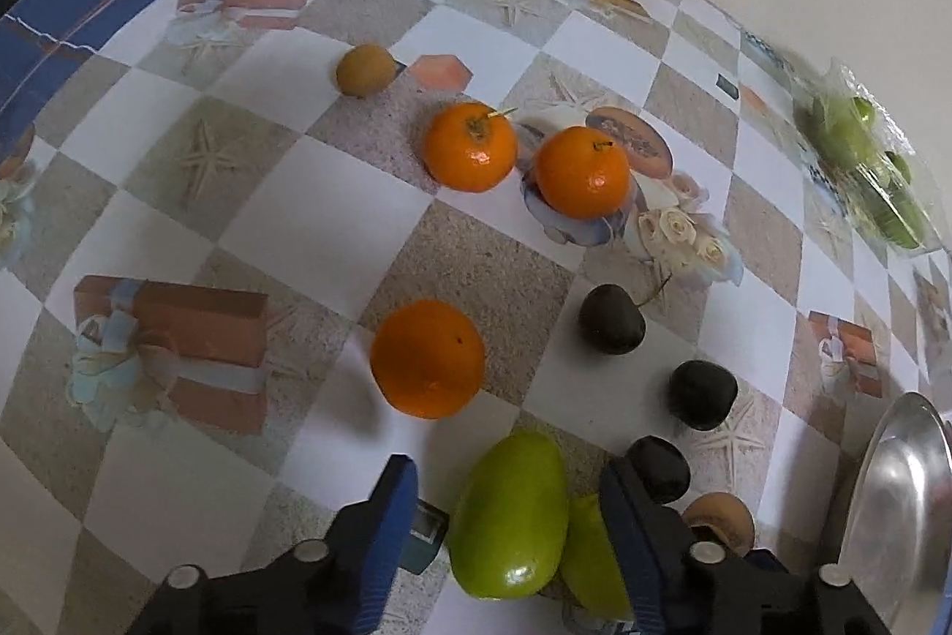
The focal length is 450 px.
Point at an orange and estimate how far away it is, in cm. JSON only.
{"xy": [425, 351], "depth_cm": 12.8}
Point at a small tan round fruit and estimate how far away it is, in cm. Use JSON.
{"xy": [368, 67], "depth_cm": 15.9}
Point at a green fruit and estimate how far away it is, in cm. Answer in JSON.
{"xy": [506, 533], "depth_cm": 11.7}
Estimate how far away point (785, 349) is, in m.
0.213
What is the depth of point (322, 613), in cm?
6.4
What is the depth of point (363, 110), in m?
0.175
